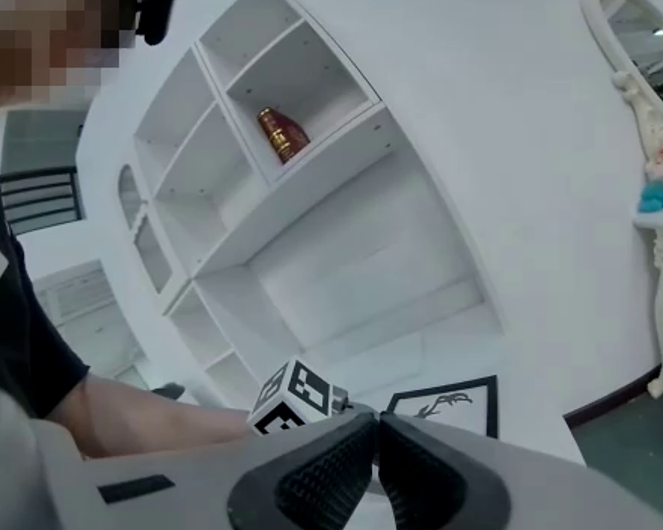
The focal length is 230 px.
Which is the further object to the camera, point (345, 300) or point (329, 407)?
point (345, 300)

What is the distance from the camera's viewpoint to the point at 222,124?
608mm

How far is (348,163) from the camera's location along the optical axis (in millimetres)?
559

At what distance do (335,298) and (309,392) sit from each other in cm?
55.3

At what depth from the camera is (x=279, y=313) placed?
0.874 m

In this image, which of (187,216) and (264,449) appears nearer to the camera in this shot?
(264,449)

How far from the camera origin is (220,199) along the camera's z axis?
0.882 metres

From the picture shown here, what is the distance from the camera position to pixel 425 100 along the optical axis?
0.540 metres

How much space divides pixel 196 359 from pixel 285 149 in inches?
30.52

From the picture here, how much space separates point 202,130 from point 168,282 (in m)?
0.483

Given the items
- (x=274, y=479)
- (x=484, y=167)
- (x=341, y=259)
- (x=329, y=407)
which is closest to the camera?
(x=274, y=479)

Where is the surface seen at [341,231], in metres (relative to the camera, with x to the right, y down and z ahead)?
(0.029, -0.106, 0.717)

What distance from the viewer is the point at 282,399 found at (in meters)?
0.186

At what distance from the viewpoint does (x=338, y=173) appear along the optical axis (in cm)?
59.3

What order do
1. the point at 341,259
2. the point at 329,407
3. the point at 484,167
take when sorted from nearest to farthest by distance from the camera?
the point at 329,407
the point at 484,167
the point at 341,259

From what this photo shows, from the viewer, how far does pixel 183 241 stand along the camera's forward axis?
0.712m

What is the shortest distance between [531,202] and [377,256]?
472 mm

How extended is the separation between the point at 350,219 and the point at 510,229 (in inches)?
18.37

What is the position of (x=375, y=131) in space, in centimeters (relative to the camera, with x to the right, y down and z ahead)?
(8.6, -29.1, 46.1)

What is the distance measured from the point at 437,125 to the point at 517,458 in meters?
0.708

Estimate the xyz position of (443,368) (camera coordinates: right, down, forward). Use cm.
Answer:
(22.5, 20.9, 39.2)

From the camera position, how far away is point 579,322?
43.8cm

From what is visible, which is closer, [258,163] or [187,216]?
[258,163]
